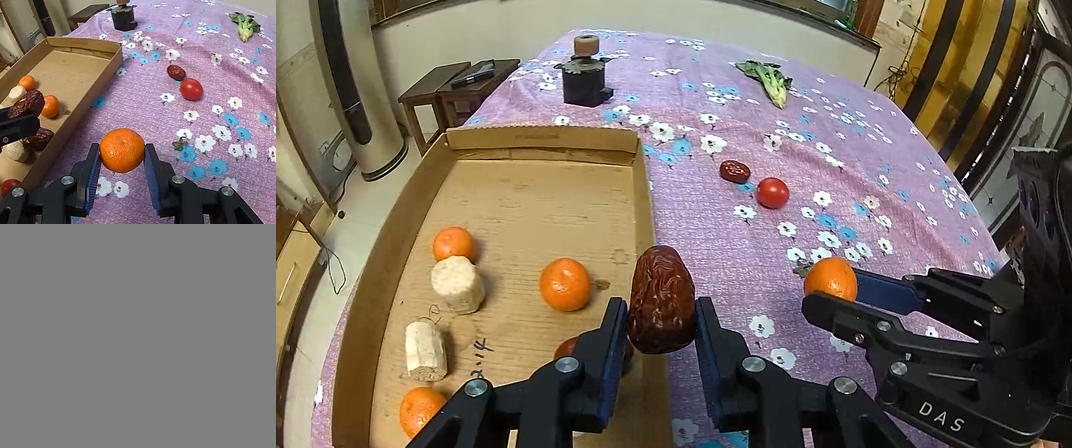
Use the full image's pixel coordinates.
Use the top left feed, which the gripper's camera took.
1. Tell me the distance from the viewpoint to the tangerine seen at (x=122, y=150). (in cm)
10.6 centimeters
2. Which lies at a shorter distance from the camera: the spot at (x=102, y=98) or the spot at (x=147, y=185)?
the spot at (x=147, y=185)
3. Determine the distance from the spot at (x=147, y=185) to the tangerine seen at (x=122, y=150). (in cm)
8.2 centimeters
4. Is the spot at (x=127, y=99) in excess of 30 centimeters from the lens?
no
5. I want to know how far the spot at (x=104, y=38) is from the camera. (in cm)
34.6 centimeters
